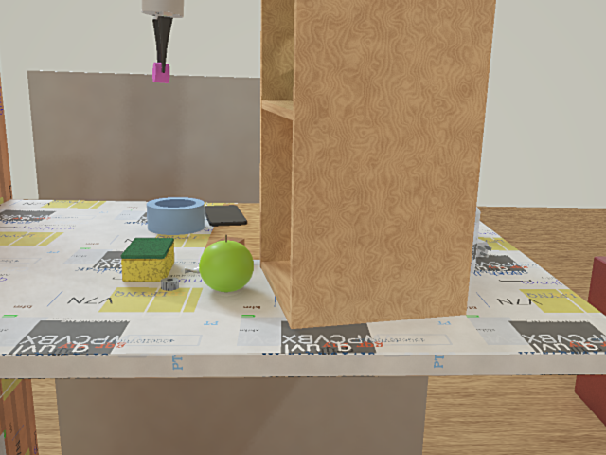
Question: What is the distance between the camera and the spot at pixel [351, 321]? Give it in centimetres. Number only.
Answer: 72.8

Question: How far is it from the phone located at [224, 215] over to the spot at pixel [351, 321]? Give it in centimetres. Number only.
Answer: 55.8

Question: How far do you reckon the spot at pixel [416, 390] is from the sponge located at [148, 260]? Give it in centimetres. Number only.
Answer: 113.4

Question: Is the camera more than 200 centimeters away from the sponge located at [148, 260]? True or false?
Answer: False.

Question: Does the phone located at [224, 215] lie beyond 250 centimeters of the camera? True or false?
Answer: False.

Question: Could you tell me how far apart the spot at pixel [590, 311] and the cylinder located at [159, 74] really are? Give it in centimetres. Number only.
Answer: 72.2

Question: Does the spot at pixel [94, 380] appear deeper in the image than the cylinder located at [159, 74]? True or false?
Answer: True.

